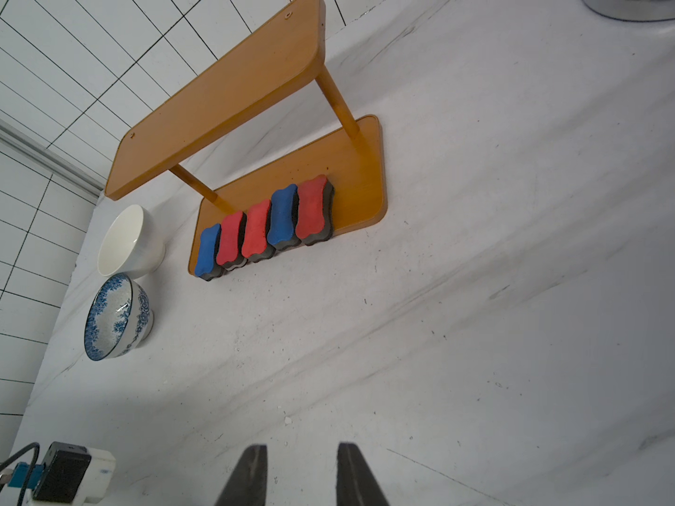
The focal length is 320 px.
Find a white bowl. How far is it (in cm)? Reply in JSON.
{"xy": [132, 249], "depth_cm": 46.8}
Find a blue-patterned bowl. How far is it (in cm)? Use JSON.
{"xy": [129, 318], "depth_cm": 42.1}
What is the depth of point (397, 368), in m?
0.262
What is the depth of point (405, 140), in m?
0.339
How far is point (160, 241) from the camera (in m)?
0.524
